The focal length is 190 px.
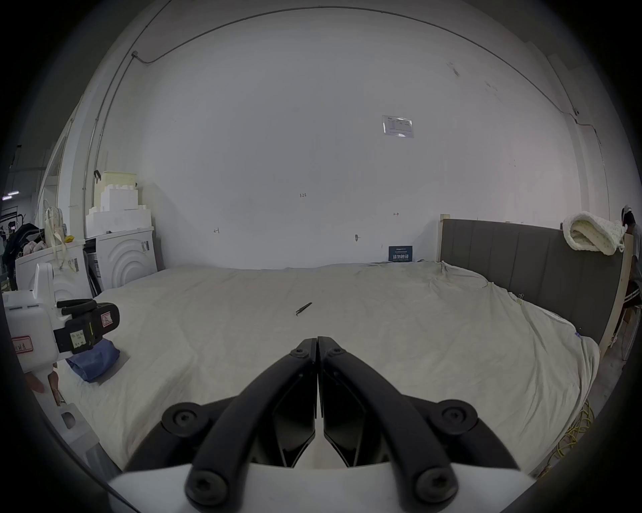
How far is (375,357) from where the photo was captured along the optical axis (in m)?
0.38

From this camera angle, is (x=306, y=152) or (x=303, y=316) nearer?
(x=303, y=316)

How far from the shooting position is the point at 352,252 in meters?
1.23

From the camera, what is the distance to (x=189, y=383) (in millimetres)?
272

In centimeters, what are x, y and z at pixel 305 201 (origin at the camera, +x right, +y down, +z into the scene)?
(-9.8, -35.5, 118.0)

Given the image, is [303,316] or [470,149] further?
[470,149]

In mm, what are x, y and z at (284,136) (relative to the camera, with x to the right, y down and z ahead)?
(-244, -804, 1094)

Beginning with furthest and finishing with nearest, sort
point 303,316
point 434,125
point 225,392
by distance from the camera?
point 434,125 > point 303,316 > point 225,392

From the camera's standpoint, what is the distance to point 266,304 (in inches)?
26.35

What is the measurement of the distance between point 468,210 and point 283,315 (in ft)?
4.81

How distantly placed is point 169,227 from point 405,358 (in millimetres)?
1745

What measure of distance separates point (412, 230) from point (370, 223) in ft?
1.00

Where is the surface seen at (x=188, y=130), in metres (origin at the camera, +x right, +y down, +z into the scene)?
(-1.087, -1.038, 1.069)

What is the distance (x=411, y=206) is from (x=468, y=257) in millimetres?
519

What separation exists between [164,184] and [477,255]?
2.22 meters

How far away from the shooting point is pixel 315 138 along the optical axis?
1093mm

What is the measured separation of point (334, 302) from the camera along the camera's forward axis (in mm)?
669

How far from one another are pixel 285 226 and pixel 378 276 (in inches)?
26.24

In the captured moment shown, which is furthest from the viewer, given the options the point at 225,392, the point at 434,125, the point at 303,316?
the point at 434,125

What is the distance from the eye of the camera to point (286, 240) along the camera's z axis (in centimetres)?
122.9

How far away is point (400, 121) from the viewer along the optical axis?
3.405 feet

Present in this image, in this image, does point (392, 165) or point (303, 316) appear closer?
point (303, 316)

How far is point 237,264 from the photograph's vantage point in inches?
49.95
